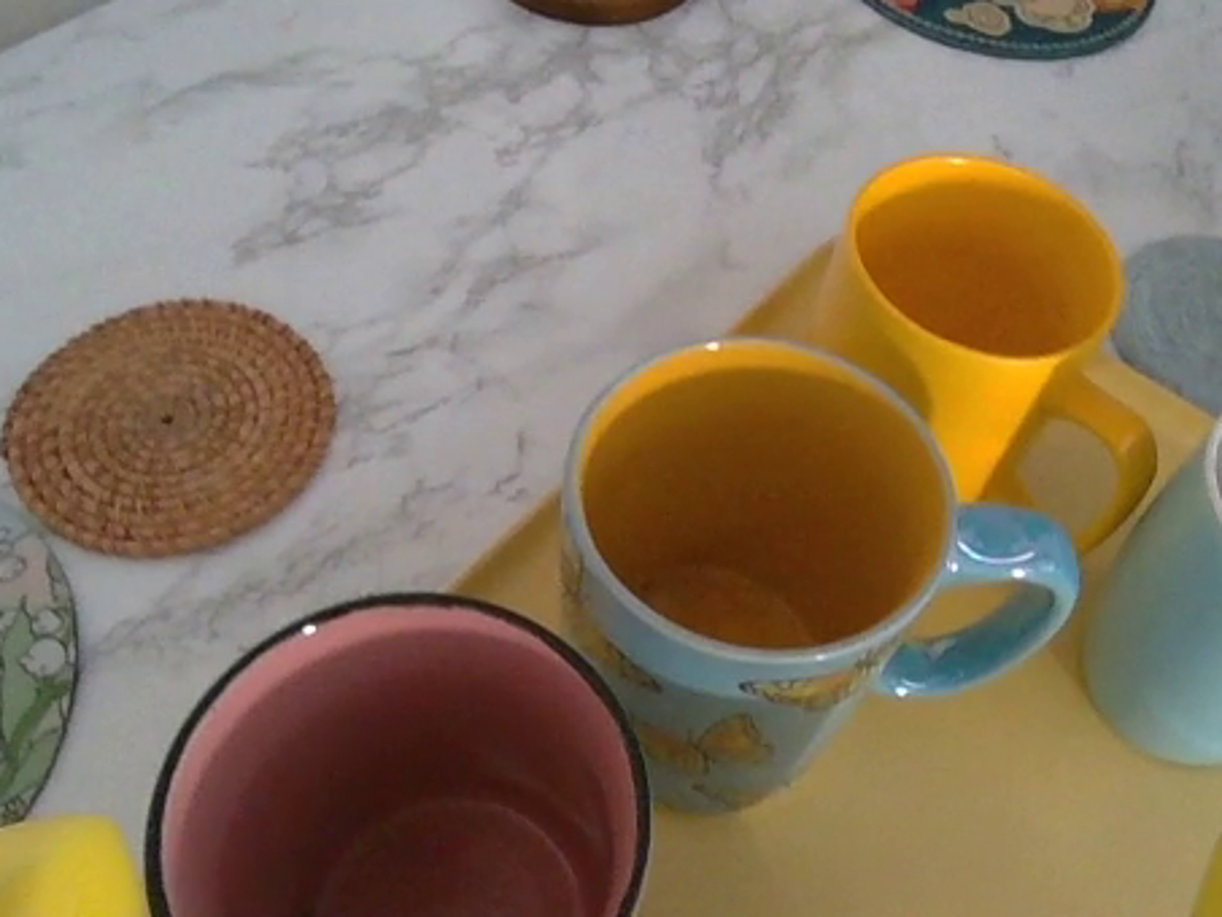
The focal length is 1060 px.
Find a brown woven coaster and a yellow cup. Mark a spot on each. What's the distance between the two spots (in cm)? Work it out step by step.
Brown woven coaster: at (171, 427), depth ≈ 35.8 cm
Yellow cup: at (975, 279), depth ≈ 34.2 cm
Gap across the image ≈ 27.3 cm
Depth gap = 35.8 - 34.2 = 1.6 cm
Distance = √(gap across the image² + depth gap²) = √(27.3² + 1.6²) = 27.3 cm
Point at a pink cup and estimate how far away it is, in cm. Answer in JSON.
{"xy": [400, 823], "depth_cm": 28.9}
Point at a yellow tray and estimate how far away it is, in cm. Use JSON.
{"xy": [988, 813], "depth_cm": 31.5}
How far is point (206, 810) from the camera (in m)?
0.195
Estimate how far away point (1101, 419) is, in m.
0.291
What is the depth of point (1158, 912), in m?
0.303
